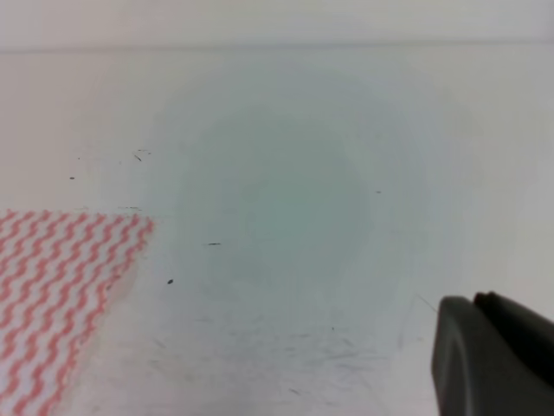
> Is the point at x=159, y=55 in excess of 40 centimetres from the lens?
yes
> Do you think the point at x=424, y=278 or the point at x=145, y=207 is closer to the camera?
the point at x=424, y=278
> Nearer to camera: the point at x=63, y=326, or the point at x=27, y=99?
the point at x=63, y=326
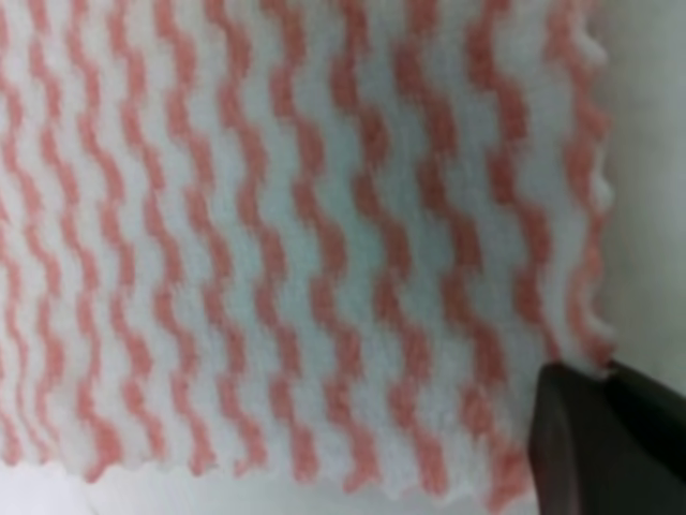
> Is the point at x=670, y=146 in excess of 20 centimetres from the lens?
no
